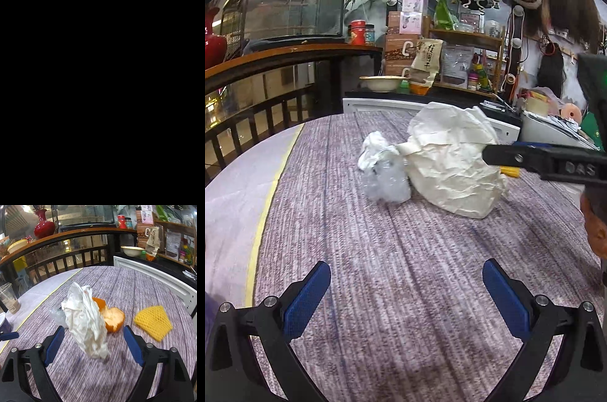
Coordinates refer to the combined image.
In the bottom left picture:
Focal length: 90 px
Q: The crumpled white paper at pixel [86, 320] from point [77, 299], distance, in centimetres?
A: about 4.8 cm
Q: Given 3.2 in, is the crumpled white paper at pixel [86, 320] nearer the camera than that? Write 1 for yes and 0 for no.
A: 0
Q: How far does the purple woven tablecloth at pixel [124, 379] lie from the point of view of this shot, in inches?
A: about 4.7 in
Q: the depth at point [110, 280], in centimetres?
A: about 39.9 cm
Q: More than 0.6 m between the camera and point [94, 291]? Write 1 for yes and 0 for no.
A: 0
